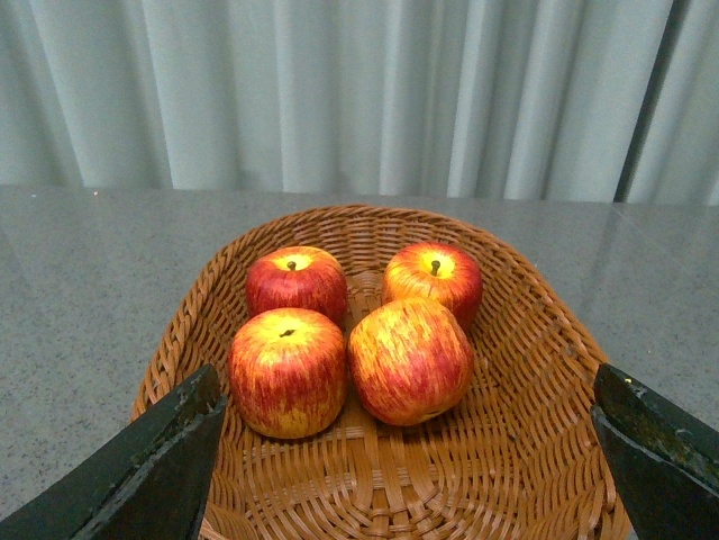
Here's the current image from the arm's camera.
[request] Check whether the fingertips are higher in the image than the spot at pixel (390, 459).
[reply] Yes.
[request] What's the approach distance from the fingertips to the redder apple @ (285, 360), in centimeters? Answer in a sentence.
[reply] Projected onto the approach axis, the distance from the fingertips to the redder apple @ (285, 360) comes to 9.9 centimeters.
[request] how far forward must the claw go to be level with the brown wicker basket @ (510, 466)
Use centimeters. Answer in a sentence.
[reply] The brown wicker basket @ (510, 466) lies ahead of the gripper tips, along the gripper axis, by 8.1 centimeters.
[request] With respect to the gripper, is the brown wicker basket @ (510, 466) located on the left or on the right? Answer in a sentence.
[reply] Horizontally, the brown wicker basket @ (510, 466) is offset from the gripper to the right.
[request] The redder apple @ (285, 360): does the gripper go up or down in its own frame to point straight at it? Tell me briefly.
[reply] Shift down.
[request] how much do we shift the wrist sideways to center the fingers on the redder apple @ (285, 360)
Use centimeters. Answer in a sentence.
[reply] Measured sideways from the fingers, the position of the redder apple @ (285, 360) is 4.6 centimeters to the left.
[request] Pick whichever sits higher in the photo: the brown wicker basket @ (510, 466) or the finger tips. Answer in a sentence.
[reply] The finger tips are higher in the photo.
